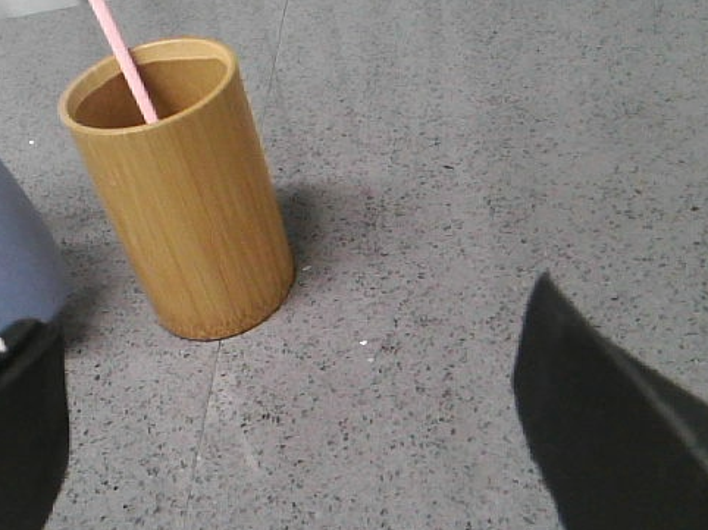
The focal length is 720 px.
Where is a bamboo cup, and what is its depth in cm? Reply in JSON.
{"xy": [182, 185], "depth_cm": 30.9}
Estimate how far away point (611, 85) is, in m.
0.457
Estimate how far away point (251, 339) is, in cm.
36.1
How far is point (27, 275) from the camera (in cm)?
36.5
